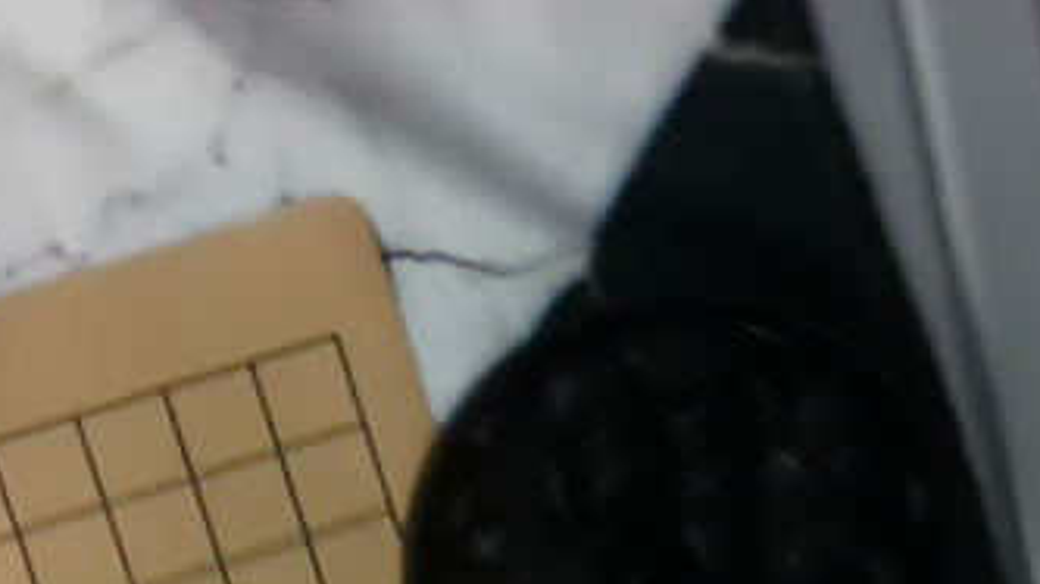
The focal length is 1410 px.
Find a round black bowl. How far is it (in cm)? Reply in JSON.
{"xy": [676, 579], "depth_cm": 33.1}
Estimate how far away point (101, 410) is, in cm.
35.3
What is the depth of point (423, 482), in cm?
31.7
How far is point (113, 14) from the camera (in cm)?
34.5
